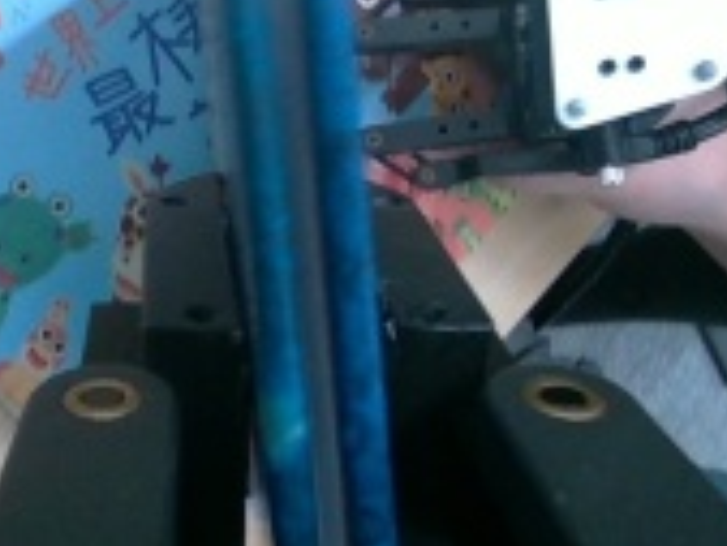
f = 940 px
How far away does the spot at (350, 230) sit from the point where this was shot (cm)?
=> 7.1 cm
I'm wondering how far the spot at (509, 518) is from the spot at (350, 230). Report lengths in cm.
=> 2.4 cm
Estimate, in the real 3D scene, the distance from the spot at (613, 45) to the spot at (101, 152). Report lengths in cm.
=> 16.4 cm
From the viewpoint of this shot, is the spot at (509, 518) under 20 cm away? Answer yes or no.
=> yes
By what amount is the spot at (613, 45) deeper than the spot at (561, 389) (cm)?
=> 18.4 cm
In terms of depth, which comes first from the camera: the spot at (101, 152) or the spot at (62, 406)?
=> the spot at (62, 406)
